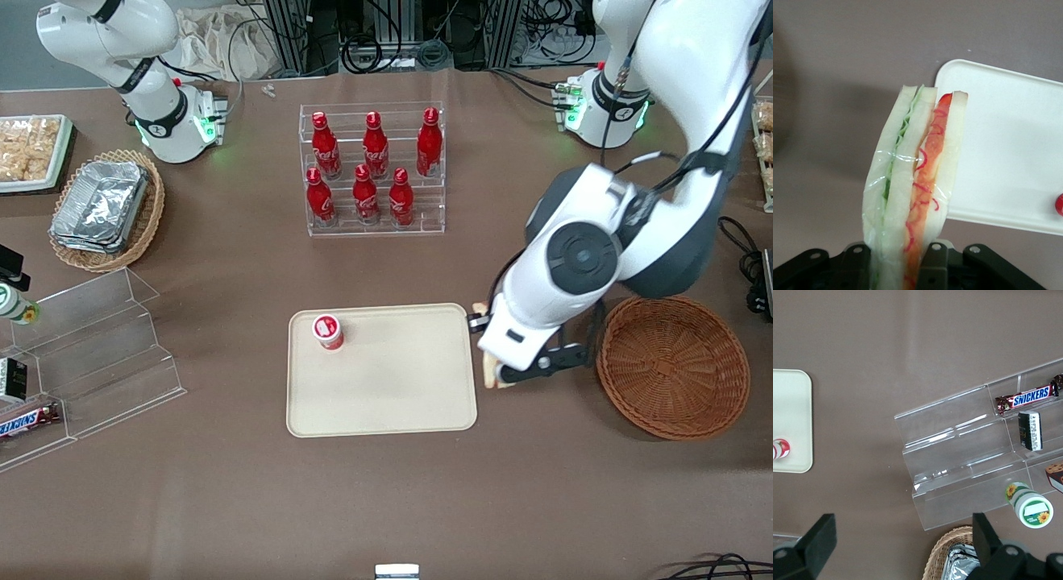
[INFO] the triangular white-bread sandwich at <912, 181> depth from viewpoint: 13.5 centimetres
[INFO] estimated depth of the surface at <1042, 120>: 37.1 centimetres
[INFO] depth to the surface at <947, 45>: 34.7 centimetres
